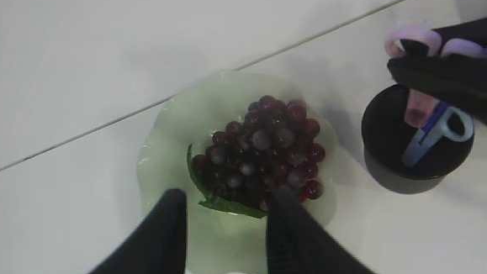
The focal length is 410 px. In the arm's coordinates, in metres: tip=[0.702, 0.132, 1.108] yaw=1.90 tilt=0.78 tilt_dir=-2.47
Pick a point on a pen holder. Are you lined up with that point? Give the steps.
Pen holder: pixel (387, 134)
Going straight down, the gripper lands at: (327, 249)
Gap right in the image ≈ 0.067 m
Gap up in the image ≈ 0.093 m
Image right, in the arm's axes = (cos(yaw), sin(yaw)) = (cos(1.90), sin(1.90)) = (-0.323, 0.946)
Image up, in the arm's axes = (-sin(yaw), cos(yaw)) = (-0.946, -0.323)
Move = gap right × image right + gap up × image up = 0.067 × (-0.323, 0.946) + 0.093 × (-0.946, -0.323) = (-0.110, 0.033) m
Target = tip + move = (0.702, 0.132) + (-0.110, 0.033) = (0.592, 0.165) m
Distance to move = √((-0.110)² + 0.033²) = 0.115 m
Lined up (within 0.02 m)? 0.115 ≥ 0.02, so no
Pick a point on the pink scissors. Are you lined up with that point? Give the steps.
Pink scissors: pixel (420, 105)
Going straight down, the gripper lands at: (327, 249)
Gap right in the image ≈ 0.092 m
Gap up in the image ≈ 0.108 m
Image right, in the arm's axes = (cos(yaw), sin(yaw)) = (cos(1.90), sin(1.90)) = (-0.323, 0.946)
Image up, in the arm's axes = (-sin(yaw), cos(yaw)) = (-0.946, -0.323)
Move = gap right × image right + gap up × image up = 0.092 × (-0.323, 0.946) + 0.108 × (-0.946, -0.323) = (-0.132, 0.052) m
Target = tip + move = (0.702, 0.132) + (-0.132, 0.052) = (0.570, 0.184) m
Distance to move = √((-0.132)² + 0.052²) = 0.142 m
Lined up (within 0.02 m)? 0.142 ≥ 0.02, so no
